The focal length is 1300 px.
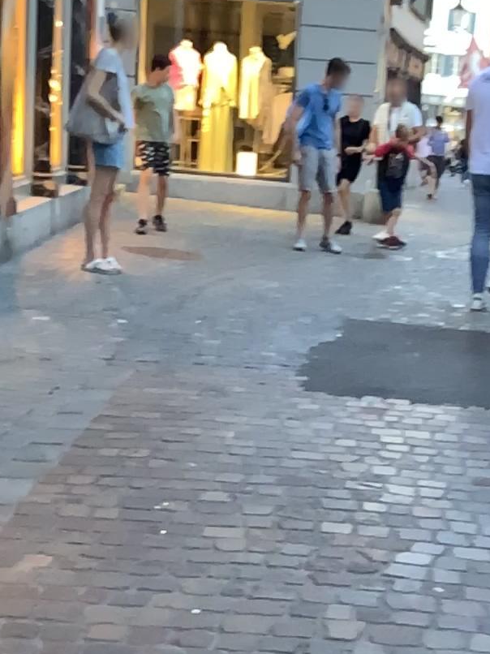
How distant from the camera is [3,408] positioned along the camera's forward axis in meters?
5.03

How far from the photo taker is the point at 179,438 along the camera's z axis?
15.3ft

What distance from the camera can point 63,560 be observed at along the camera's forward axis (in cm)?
343

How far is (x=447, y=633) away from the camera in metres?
3.02
